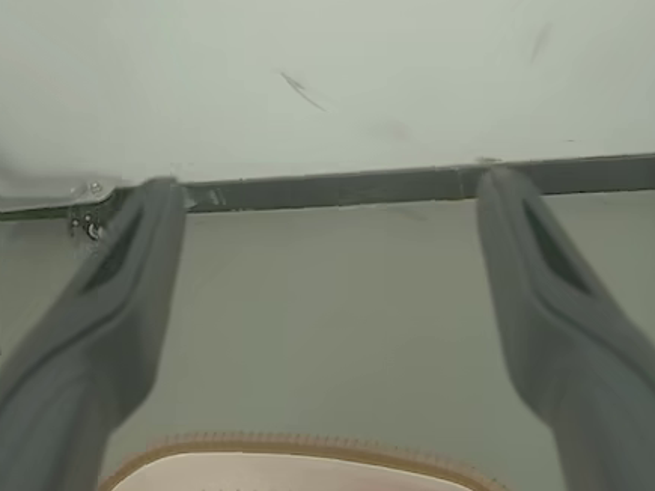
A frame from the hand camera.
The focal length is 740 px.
The 3D distance between the point at x=170, y=416 and the point at x=213, y=57 comes to 0.401 meters.
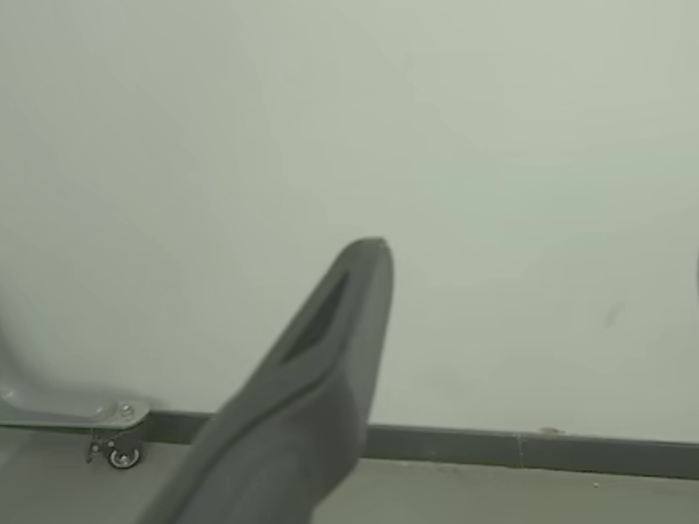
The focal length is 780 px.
The 3D distance between the point at x=288, y=57 and the point at x=133, y=329 comes to 0.418 meters.
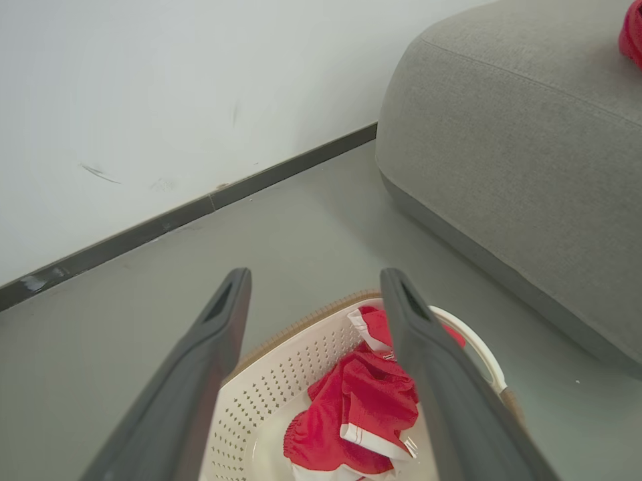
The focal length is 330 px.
The 3D distance between the point at x=89, y=375 and the point at x=525, y=352 comes to 0.712 meters.
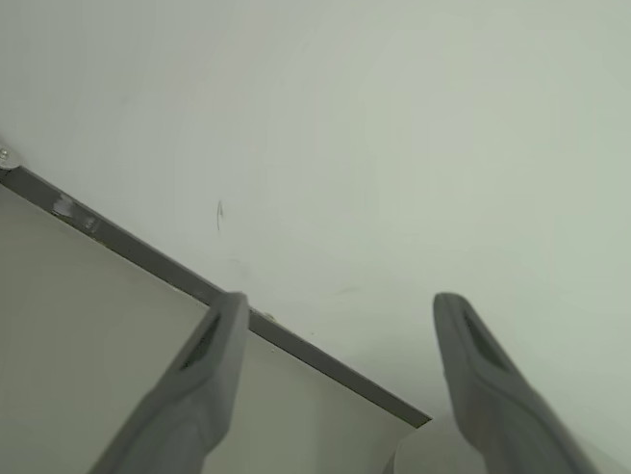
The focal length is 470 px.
The 3D distance between the point at x=296, y=126 and the point at x=22, y=168 comes to 0.450 meters.
